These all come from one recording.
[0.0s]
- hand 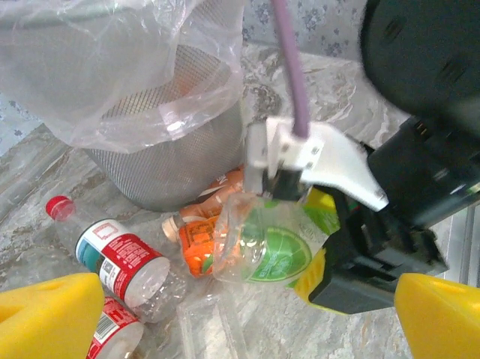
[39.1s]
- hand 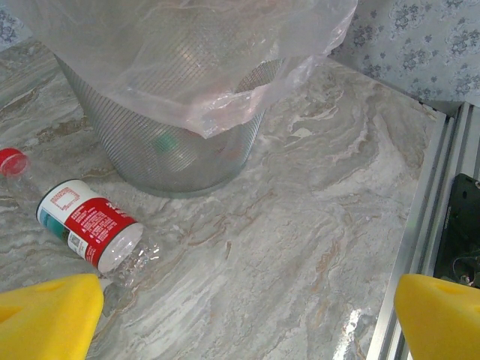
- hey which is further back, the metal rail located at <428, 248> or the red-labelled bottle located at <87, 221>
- The metal rail.
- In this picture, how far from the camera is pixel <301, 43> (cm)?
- About 20.2 cm.
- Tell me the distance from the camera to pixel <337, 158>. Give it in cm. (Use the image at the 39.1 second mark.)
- About 47.3 cm.
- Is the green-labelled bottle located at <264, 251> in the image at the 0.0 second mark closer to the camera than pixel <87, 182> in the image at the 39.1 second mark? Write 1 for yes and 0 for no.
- 1
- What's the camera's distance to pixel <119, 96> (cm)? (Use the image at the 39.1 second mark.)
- About 21.2 cm.
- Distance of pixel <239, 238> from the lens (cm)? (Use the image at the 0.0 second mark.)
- About 20.1 cm.
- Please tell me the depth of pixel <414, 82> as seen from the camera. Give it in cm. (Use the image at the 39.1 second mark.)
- About 63.3 cm.
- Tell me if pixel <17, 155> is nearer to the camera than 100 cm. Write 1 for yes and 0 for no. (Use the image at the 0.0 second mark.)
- 1
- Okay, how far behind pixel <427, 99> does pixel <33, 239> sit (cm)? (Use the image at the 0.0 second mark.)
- About 31.6 cm.
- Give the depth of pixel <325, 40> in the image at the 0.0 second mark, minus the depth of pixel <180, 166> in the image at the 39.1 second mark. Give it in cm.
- 34.0 cm.
